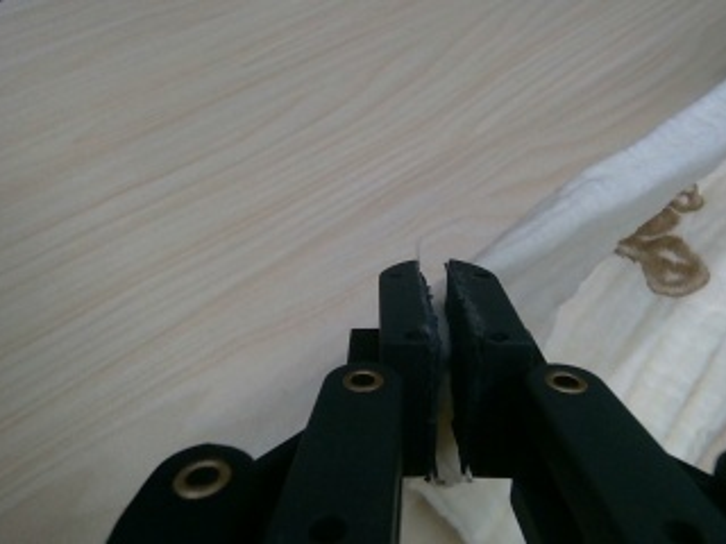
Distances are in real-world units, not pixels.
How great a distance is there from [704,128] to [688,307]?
0.214 feet

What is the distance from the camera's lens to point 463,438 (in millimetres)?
83

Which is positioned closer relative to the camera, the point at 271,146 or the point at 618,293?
the point at 618,293

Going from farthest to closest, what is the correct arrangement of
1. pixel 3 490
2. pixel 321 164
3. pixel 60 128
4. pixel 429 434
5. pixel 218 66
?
pixel 218 66 > pixel 60 128 > pixel 321 164 > pixel 3 490 > pixel 429 434

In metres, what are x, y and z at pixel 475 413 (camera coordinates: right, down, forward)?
(0.018, 0.023, 0.079)

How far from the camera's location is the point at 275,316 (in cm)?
19.1

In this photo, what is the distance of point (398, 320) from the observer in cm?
8.7

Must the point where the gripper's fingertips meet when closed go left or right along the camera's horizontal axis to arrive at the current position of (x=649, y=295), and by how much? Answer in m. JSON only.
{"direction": "right", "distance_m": 0.094}

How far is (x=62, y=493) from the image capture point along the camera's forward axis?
0.16m

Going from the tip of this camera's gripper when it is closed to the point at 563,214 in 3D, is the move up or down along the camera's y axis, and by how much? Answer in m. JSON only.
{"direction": "up", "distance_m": 0.023}

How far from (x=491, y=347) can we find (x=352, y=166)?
174 millimetres

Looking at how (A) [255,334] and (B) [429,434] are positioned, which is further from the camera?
(A) [255,334]

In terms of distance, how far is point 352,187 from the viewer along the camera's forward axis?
0.23m

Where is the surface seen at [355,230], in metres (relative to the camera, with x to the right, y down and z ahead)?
(-0.003, -0.018, 0.213)

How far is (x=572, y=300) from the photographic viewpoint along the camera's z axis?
0.18m

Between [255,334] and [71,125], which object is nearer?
[255,334]

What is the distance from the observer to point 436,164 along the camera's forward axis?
0.770 feet

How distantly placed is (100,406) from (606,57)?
1.018 feet

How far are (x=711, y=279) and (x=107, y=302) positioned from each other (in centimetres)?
23.6

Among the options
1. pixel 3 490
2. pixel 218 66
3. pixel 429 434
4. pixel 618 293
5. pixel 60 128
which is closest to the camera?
pixel 429 434

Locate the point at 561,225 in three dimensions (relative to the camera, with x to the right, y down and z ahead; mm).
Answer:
(53, -12, 129)

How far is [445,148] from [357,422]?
19.8 cm

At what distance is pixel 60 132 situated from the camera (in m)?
0.26

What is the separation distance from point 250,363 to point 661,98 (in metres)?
0.25

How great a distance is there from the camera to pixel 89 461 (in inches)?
6.43

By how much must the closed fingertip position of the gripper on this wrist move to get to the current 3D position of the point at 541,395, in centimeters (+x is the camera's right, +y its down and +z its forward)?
(0.9, 1.0, -4.4)

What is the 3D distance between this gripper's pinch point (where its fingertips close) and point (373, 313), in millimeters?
78
